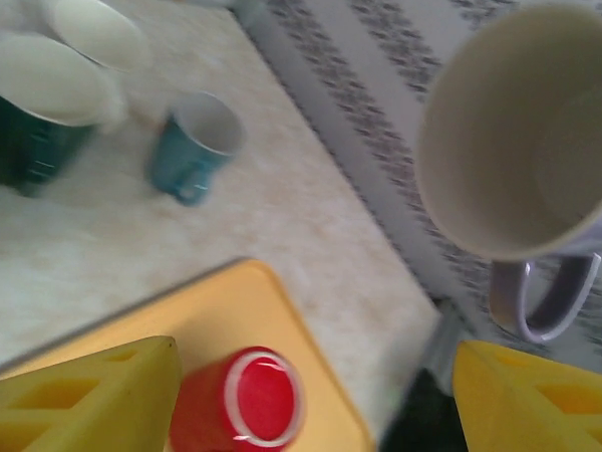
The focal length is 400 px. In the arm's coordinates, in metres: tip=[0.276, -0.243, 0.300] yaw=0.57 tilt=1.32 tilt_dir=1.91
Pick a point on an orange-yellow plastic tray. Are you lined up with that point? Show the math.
Orange-yellow plastic tray: at (238, 306)
Spot straight below the gripper: below the image
Offset right in the image: about 0.129 m
Offset up in the image: about 0.188 m
Image right, in the arm's axes = (cos(yaw), sin(yaw)) = (cos(0.57), sin(0.57)) = (0.842, 0.540)
Image up, in the arm's axes = (-sin(yaw), cos(yaw)) = (-0.540, 0.842)
Move = offset right * image right + offset up * image up = 0.129 * (0.842, 0.540) + 0.188 * (-0.540, 0.842) = (0.007, 0.228) m
Goal = tip + move = (0.276, -0.243) + (0.007, 0.228) = (0.283, -0.015) m
Distance to move = sqrt(0.007^2 + 0.228^2) = 0.228 m
Lined up (within 0.02 m)? 0.228 >= 0.02, so no
